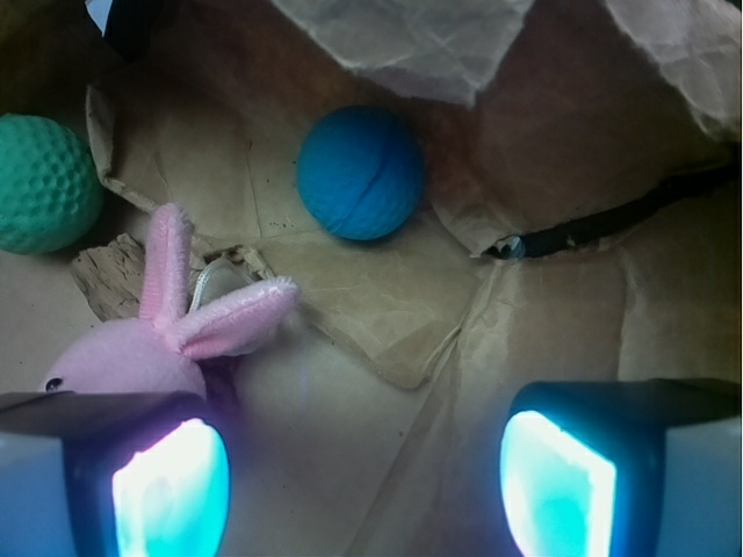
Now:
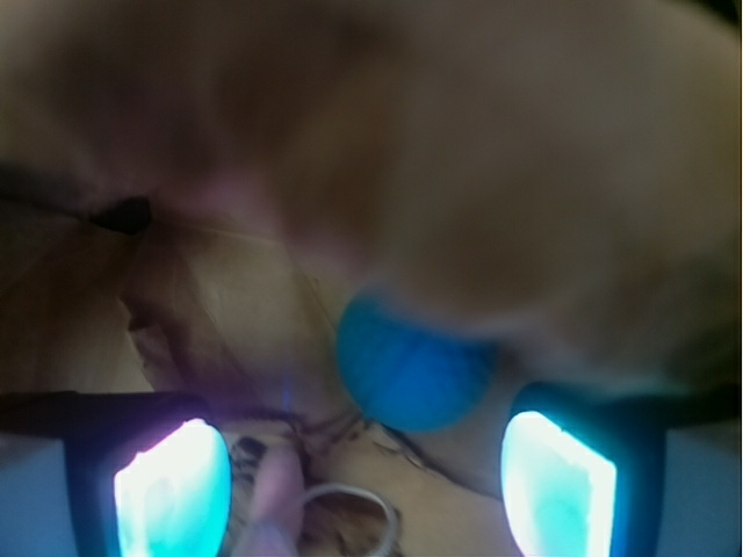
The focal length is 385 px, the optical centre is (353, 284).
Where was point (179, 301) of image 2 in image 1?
[139, 108]
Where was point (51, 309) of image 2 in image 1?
[46, 89]
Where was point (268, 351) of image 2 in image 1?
[190, 170]
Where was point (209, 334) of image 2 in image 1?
[150, 139]
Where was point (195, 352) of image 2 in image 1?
[133, 143]
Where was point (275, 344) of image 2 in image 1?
[198, 168]
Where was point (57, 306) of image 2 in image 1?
[51, 89]
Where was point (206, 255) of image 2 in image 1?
[175, 91]
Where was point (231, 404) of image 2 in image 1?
[142, 193]
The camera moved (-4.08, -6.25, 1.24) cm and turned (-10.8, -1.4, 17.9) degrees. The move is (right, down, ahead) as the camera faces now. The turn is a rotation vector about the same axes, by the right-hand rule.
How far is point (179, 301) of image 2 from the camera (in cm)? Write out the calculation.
In image 1: (139, 108)
Lens distortion: too large to triangulate
Depth by eye ≈ 10.4 cm
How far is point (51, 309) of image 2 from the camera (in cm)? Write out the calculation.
In image 1: (46, 89)
Lens distortion: too large to triangulate
Depth by eye ≈ 10.3 cm
